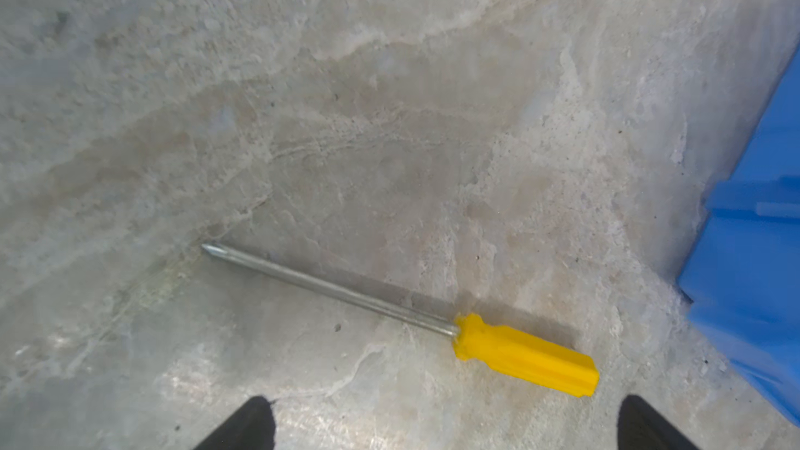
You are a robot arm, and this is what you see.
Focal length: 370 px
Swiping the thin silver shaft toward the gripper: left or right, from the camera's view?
Right.
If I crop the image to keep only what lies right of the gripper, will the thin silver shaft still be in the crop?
No.
